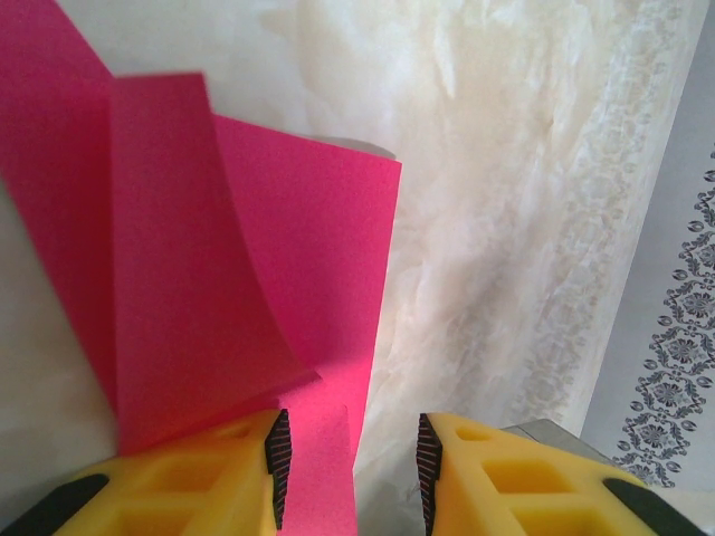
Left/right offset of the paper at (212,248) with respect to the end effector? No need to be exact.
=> Maybe 1 inch to the left.
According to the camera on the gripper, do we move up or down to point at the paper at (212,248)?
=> The gripper should go up.
